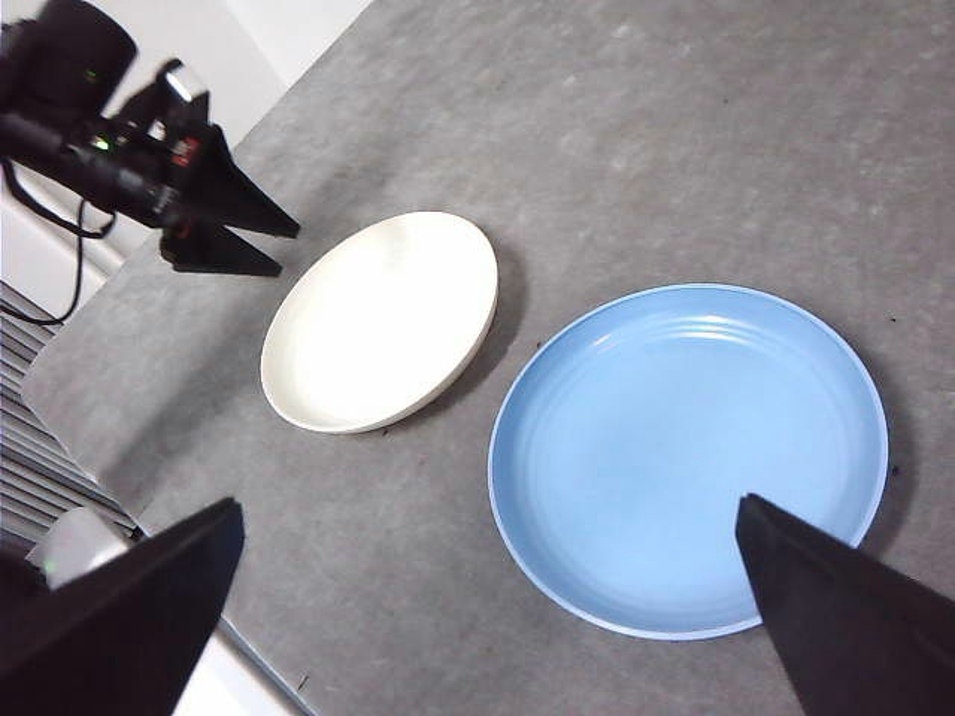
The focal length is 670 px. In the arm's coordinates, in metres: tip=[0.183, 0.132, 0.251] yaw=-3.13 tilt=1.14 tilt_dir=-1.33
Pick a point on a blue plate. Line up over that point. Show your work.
Blue plate: at (687, 454)
Spot straight below the gripper: below the image
Gap right in the image ~ 0.010 m
Gap up in the image ~ 0.137 m
Image right, in the arm's axes = (cos(yaw), sin(yaw)) = (cos(-3.13), sin(-3.13)) = (-1.000, -0.012)
Image up, in the arm's axes = (-sin(yaw), cos(yaw)) = (0.012, -1.000)
Move = gap right * image right + gap up * image up = 0.010 * (-1.000, -0.012) + 0.137 * (0.012, -1.000) = (-0.008, -0.137) m
Target = tip + move = (0.183, 0.132) + (-0.008, -0.137) = (0.175, -0.005) m
Length of the move = sqrt((-0.008)**2 + (-0.137)**2) = 0.137 m
Lined up before moving (within 0.02 m)? 0.137 >= 0.02, so no
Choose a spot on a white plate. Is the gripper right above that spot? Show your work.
White plate: at (381, 316)
Spot straight below the gripper: below the image
Gap right in the image ~ -0.195 m
Gap up in the image ~ 0.309 m
Image right, in the arm's axes = (cos(yaw), sin(yaw)) = (cos(-3.13), sin(-3.13)) = (-1.000, -0.012)
Image up, in the arm's axes = (-sin(yaw), cos(yaw)) = (0.012, -1.000)
Move = gap right * image right + gap up * image up = -0.195 * (-1.000, -0.012) + 0.309 * (0.012, -1.000) = (0.199, -0.307) m
Target = tip + move = (0.183, 0.132) + (0.199, -0.307) = (0.382, -0.175) m
Length of the move = sqrt(0.199**2 + (-0.307)**2) = 0.366 m
Lined up (within 0.02 m)? 0.366 >= 0.02, so no
